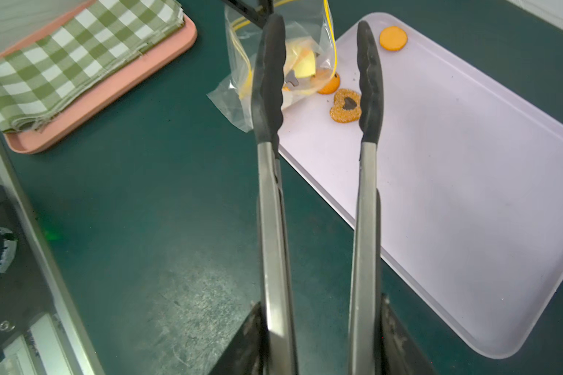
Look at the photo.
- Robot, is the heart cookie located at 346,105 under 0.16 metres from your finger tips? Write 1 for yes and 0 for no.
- 0
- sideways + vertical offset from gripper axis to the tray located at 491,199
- right by 0.205 metres and down by 0.067 metres
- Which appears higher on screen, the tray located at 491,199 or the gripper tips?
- the tray located at 491,199
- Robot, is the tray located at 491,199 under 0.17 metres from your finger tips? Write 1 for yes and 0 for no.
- 0
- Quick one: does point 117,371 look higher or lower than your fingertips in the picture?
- lower
